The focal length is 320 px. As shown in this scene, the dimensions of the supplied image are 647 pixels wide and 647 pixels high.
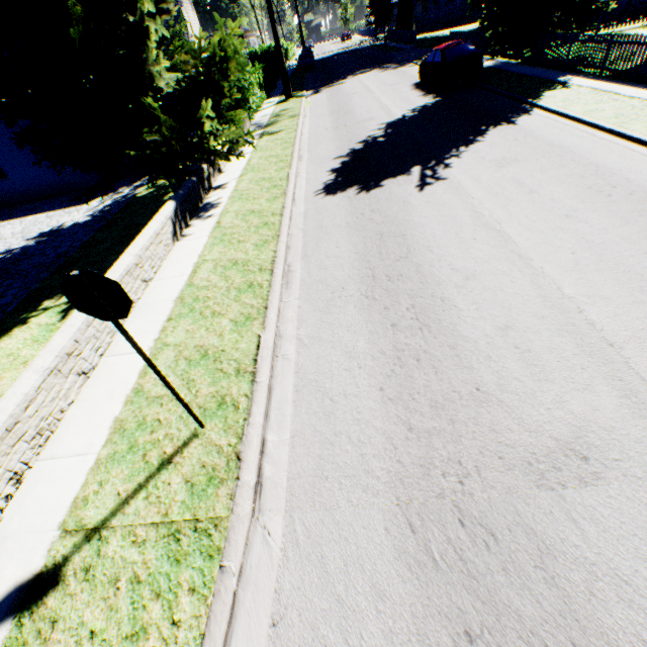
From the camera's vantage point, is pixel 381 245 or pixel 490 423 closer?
pixel 490 423

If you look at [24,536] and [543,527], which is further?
[24,536]

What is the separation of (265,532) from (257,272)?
15.3ft

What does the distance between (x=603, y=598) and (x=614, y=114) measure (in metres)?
12.4

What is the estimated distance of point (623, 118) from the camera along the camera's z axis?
29.6 feet

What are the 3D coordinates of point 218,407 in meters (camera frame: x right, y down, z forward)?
(-1.37, 1.11, 4.25)

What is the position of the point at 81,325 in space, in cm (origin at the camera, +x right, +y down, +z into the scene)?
(-383, 2, 512)

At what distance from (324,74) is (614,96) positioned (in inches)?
1184

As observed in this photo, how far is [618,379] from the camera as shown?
3635mm

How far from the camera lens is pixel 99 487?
373 centimetres

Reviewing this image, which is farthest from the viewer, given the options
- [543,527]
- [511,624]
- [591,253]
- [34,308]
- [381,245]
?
[34,308]

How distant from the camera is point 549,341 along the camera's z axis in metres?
4.18

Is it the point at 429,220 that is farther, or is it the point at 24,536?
the point at 429,220

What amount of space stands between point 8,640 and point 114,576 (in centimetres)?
91

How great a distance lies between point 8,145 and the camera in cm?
1417

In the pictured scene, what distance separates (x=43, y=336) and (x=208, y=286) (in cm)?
346

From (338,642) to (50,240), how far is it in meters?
13.5

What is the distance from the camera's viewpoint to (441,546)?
283cm

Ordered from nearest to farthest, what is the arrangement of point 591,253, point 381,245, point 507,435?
point 507,435 < point 591,253 < point 381,245

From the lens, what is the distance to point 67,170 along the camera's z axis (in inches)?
587

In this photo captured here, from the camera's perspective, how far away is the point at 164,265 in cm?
762

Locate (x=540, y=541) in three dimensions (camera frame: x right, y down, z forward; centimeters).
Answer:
(183, 184, 273)

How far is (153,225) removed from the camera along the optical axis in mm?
7613
